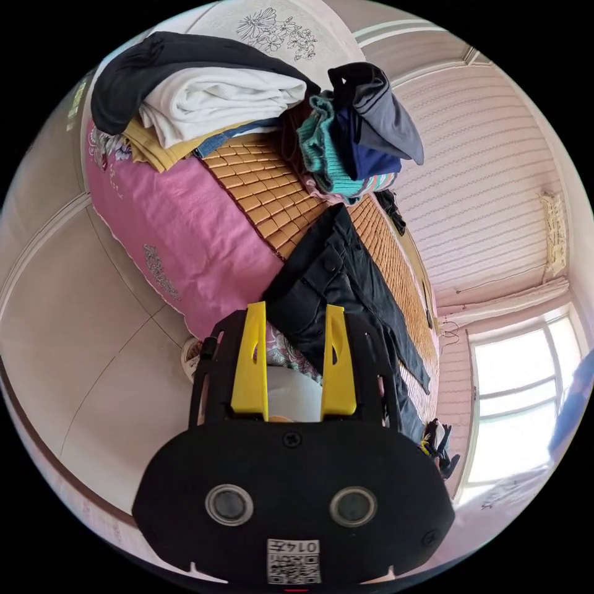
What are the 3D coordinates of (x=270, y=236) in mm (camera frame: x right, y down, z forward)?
(-46, -103, 260)

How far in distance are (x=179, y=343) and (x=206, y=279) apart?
1.673ft

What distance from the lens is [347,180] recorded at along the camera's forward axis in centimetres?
29.4

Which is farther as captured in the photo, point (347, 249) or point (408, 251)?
point (408, 251)

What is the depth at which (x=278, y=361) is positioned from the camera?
0.239 meters

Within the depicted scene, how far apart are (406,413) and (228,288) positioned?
699mm

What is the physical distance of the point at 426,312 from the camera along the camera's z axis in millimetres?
1187

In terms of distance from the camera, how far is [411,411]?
0.530m

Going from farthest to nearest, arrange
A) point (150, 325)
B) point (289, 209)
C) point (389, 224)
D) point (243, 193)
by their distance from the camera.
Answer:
point (389, 224) → point (150, 325) → point (289, 209) → point (243, 193)

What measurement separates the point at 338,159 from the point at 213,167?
231 mm

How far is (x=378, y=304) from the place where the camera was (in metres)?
0.450

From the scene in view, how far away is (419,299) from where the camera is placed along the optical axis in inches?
40.70

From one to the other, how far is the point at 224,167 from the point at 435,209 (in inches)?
88.13

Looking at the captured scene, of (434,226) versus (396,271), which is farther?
(434,226)

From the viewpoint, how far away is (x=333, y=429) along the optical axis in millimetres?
49

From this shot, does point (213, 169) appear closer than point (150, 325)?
Yes

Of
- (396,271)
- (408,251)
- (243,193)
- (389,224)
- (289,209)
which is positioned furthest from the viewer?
(408,251)

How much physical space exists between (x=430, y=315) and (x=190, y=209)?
1.809 meters

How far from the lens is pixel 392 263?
71.8 cm

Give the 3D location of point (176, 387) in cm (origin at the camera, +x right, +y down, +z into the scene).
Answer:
(-45.4, 31.5, 50.2)

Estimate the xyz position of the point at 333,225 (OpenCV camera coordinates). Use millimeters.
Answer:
(72, -162, 343)

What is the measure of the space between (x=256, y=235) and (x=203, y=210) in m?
0.085

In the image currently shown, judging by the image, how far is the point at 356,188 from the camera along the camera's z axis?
32.3cm
